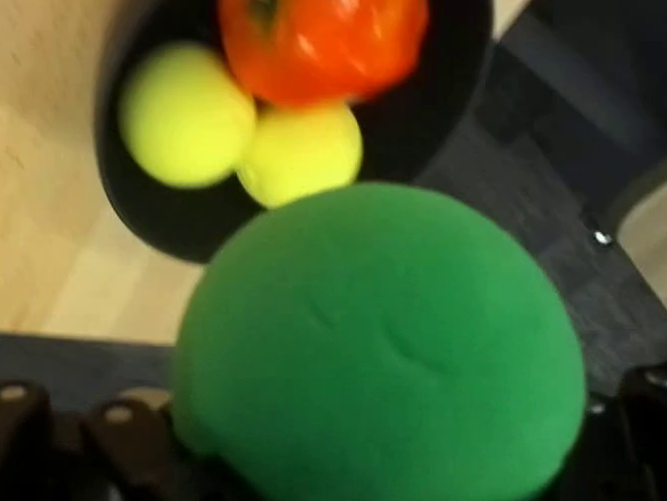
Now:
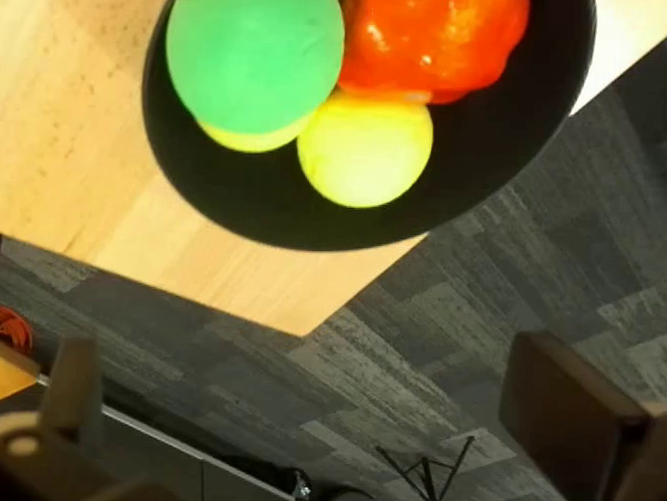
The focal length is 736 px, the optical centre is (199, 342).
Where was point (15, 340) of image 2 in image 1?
out of view
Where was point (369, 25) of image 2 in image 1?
[302, 43]
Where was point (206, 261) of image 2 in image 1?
[154, 302]
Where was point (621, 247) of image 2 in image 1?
[469, 197]
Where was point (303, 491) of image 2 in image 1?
out of view
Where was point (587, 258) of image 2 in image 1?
hidden
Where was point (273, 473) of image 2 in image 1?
hidden
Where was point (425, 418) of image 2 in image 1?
hidden
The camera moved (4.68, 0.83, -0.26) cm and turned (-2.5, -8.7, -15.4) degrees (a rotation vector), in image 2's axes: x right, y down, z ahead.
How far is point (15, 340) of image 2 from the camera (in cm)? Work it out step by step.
Same point in image 1: out of view, so can't triangulate
Depth ≈ 195.4 cm
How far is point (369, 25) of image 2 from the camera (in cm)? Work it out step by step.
Same point in image 1: (302, 43)
Lens distortion: small
With the camera's turn undone = (302, 43) rotated by (2.5, 8.7, 15.4) degrees = (507, 48)
Parallax in x = 507 − 369 = 138 px
Pixels from centre = 507 − 199 = 308 px
Depth = (focal length × move right − pixels from centre × move ahead) / parallax = (736 × 4.68 − 308 × (-0.26)) / 138 = (3444.48 − (-80.08)) / 138 = 3524.56 / 138 = 25.5 cm
